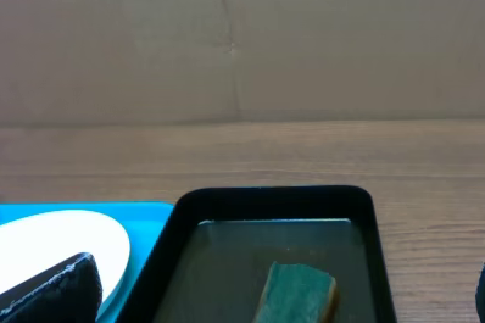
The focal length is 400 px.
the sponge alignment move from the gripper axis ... 0.1 inches right and 6.1 inches down
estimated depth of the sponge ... 10.9 inches
